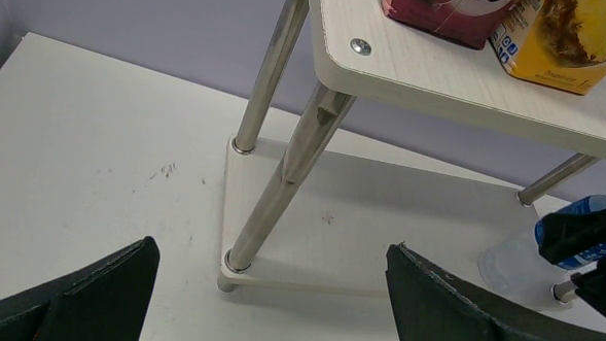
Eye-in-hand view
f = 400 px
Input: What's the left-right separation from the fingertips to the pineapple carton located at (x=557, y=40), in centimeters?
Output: Close to 15.7 cm right.
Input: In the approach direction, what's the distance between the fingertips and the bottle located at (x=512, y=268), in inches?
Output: Around 6.8 in forward.
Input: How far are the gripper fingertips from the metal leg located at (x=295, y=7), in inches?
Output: I'd put it at 10.9 in.
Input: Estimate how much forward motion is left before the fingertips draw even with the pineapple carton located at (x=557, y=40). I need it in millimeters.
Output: 135 mm or so.
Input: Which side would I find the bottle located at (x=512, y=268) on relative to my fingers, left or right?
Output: Right for the bottle located at (x=512, y=268).
